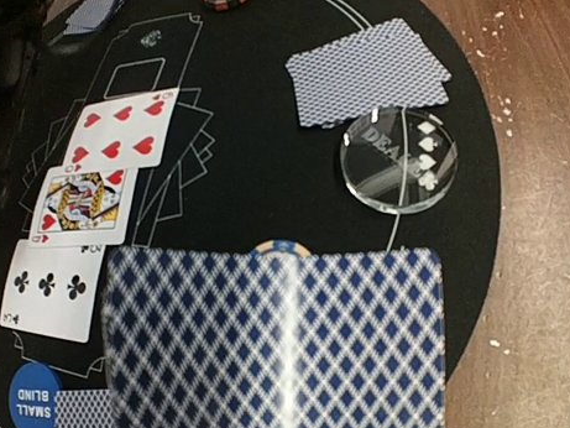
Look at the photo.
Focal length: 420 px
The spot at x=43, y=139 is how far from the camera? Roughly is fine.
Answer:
Approx. 29 centimeters.
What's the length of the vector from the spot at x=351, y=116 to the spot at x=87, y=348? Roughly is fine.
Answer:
Approx. 20 centimeters.
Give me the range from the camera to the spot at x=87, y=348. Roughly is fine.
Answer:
Approx. 21 centimeters.
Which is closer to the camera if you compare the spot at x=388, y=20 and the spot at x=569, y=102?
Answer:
The spot at x=569, y=102.
